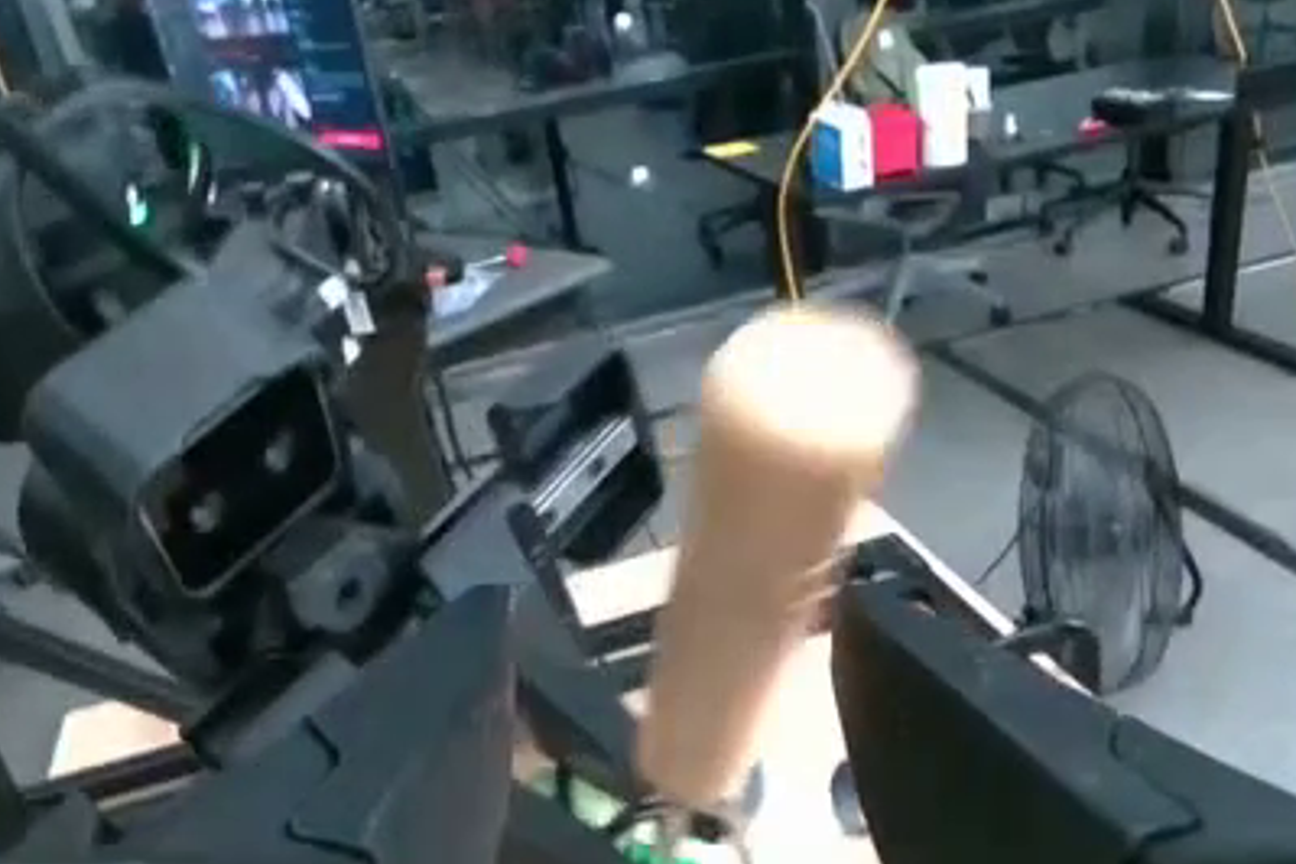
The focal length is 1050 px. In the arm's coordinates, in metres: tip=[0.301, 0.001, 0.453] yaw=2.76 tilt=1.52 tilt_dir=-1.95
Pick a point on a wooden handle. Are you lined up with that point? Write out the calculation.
Wooden handle: at (761, 560)
Going straight down, the gripper lands at: (691, 618)
Gap right in the image ≈ 0.008 m
Gap up in the image ≈ -0.004 m
Image right, in the arm's axes = (cos(yaw), sin(yaw)) = (cos(2.76), sin(2.76)) = (-0.928, 0.372)
Image up, in the arm's axes = (-sin(yaw), cos(yaw)) = (-0.372, -0.928)
Move = gap right · image right + gap up · image up = 0.008 · (-0.928, 0.372) + (-0.004) · (-0.372, -0.928) = (-0.006, 0.007) m
Target = tip + move = (0.301, 0.001) + (-0.006, 0.007) = (0.295, 0.008) m
Distance to move = √((-0.006)² + 0.007²) = 0.009 m
Lined up (within 0.02 m)? 0.009 < 0.02, so yes
